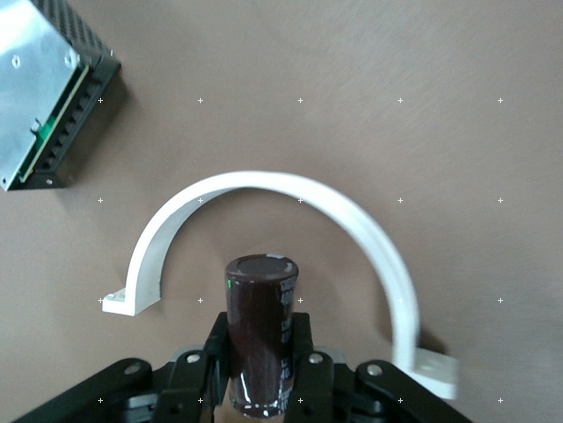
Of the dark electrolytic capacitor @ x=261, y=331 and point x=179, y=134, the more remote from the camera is point x=179, y=134.
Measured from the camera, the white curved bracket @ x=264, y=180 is 17cm away.
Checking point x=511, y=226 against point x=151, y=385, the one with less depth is point x=151, y=385.
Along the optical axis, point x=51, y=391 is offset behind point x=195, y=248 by 6cm.
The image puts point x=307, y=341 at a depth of 13cm.
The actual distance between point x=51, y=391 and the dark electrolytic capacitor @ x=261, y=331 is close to 25cm.
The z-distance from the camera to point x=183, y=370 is 11cm.
